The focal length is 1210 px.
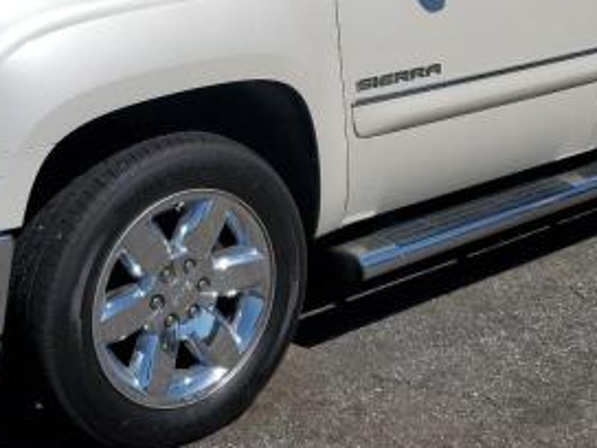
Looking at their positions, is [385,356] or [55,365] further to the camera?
[385,356]

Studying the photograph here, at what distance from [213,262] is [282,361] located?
590 mm

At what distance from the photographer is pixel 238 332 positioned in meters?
3.41

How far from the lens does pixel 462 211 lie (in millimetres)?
3913

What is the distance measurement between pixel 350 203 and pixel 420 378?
1.96ft

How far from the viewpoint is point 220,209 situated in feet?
10.6

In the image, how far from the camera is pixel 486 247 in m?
4.84

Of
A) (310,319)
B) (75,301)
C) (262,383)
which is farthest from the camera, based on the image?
(310,319)

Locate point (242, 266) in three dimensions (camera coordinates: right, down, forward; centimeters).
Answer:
(-15, 11, 333)

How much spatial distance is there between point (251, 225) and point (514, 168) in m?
1.17

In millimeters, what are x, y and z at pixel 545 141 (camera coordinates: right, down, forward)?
(843, -282, 4143)

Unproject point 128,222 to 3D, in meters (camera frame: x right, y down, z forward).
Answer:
(-0.42, 0.00, 3.03)

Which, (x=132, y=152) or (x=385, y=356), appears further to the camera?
(x=385, y=356)

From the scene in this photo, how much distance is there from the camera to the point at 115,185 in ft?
9.77

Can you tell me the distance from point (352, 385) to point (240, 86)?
1.02m

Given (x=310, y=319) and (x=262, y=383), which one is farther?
(x=310, y=319)

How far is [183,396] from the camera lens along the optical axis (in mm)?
3314

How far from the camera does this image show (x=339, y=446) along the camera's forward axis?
11.1 feet

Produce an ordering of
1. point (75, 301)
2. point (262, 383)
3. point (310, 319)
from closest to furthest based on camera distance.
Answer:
point (75, 301)
point (262, 383)
point (310, 319)

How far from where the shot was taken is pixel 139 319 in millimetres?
3165

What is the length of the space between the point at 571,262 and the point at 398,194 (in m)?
1.24

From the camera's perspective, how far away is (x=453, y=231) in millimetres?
3764

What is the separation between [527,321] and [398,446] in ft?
3.24
